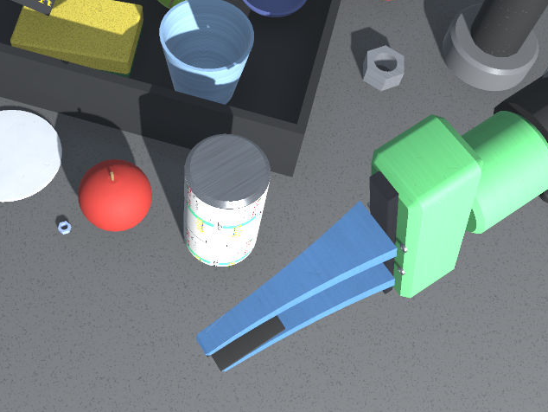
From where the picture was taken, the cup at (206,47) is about 0.726m away.
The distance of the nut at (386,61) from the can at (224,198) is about 0.310m.
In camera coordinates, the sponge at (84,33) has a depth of 0.710m.
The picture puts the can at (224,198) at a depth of 0.543m.
